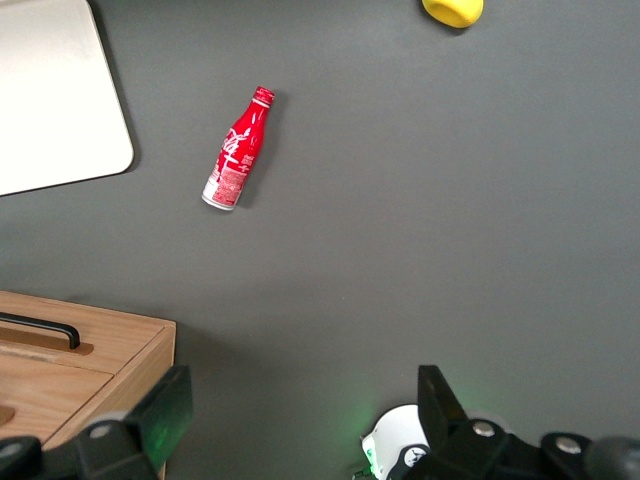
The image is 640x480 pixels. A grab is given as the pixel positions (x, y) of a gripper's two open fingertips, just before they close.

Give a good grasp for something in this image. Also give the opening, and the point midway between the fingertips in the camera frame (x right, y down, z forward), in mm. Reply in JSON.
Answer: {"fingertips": [[222, 138], [264, 159]], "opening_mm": 70, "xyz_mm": [-122, -138, 579]}

